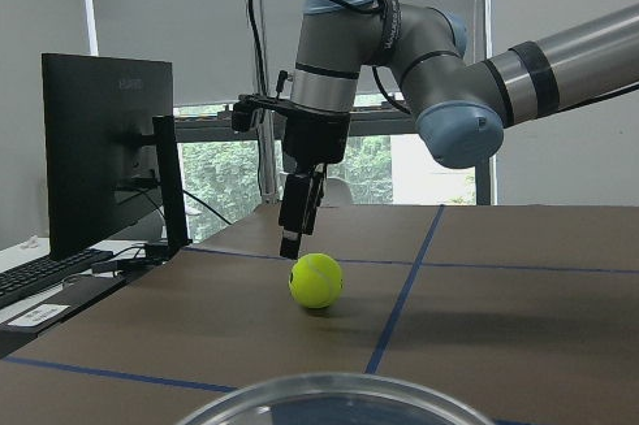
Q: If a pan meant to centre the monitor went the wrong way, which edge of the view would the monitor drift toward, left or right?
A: left
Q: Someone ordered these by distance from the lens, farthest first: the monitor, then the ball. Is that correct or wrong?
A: correct
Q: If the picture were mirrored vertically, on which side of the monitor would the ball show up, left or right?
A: right
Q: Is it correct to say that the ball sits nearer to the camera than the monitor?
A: yes
